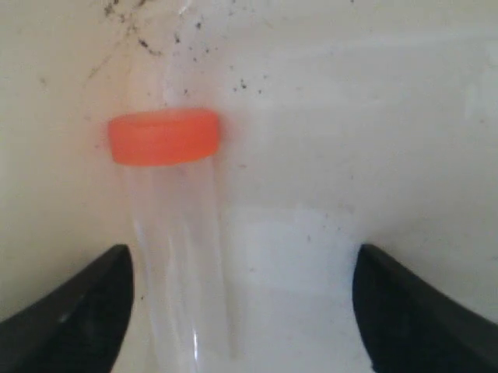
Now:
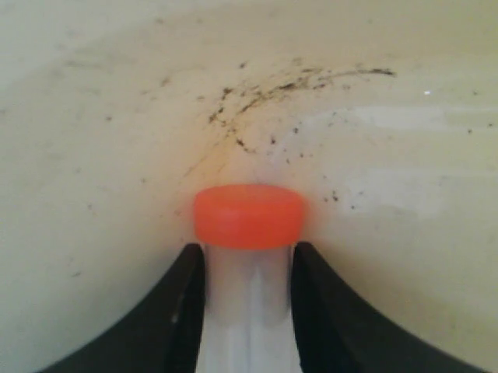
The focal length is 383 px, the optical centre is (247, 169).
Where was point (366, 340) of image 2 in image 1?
on the gripper
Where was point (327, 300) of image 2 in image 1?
on the gripper
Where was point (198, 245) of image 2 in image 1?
on the gripper
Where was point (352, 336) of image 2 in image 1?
on the gripper
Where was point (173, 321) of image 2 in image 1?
on the gripper
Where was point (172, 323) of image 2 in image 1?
on the gripper
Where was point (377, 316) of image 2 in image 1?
on the gripper
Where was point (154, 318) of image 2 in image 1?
on the gripper
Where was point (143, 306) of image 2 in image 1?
on the gripper
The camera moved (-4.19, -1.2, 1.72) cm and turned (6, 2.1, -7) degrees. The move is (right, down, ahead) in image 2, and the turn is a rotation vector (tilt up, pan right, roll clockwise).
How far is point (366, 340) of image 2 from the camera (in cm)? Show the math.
Match in image 1: it moves with the camera, so can't triangulate
Depth: about 7.0 cm
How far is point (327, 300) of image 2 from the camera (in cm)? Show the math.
Match in image 1: it moves with the camera, so can't triangulate
Depth: about 8.5 cm
